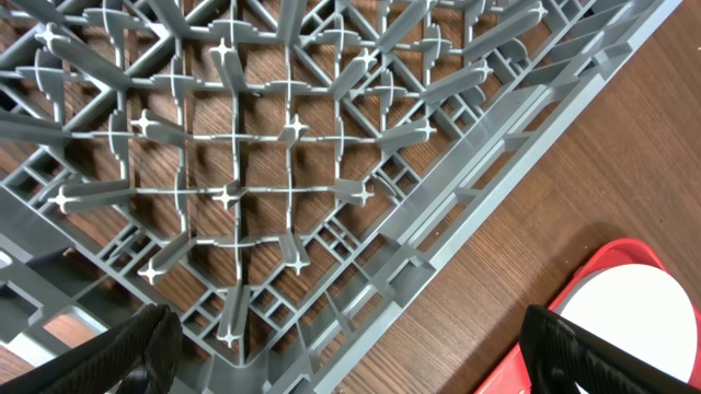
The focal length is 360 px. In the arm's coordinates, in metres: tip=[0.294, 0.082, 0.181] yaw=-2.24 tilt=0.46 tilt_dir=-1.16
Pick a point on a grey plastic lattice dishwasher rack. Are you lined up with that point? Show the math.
Grey plastic lattice dishwasher rack: at (599, 29)
Where the gripper would land: (303, 244)
Offset right in the picture ≈ 0.222 m
Offset up in the picture ≈ 0.153 m
Picture right, in the arm's axes = (cos(yaw), sin(yaw)) = (cos(-2.24), sin(-2.24)) = (-0.620, -0.784)
Picture up, in the arm's axes = (-sin(yaw), cos(yaw)) = (0.784, -0.620)
Move = offset right × picture right + offset up × picture up = 0.222 × (-0.620, -0.784) + 0.153 × (0.784, -0.620) = (-0.018, -0.269) m
Goal = tip + move = (0.294, 0.082) + (-0.018, -0.269) = (0.276, -0.187) m
Length of the move = √((-0.018)² + (-0.269)²) = 0.270 m
Lined up (within 0.02 m)? 0.270 ≥ 0.02, so no
